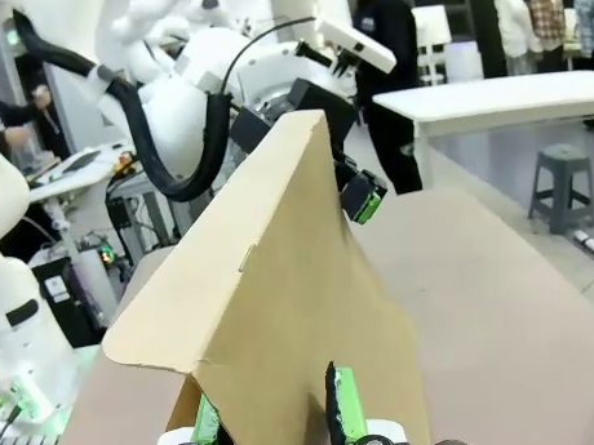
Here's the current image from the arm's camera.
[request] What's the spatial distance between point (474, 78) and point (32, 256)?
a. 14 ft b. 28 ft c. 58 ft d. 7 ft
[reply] a. 14 ft
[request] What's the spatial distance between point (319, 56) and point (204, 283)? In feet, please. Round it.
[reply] 1 ft.
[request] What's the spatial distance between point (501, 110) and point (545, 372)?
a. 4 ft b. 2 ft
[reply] a. 4 ft
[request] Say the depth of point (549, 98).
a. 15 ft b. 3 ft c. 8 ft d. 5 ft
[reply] d. 5 ft
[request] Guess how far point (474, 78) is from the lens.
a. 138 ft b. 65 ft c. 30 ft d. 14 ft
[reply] d. 14 ft
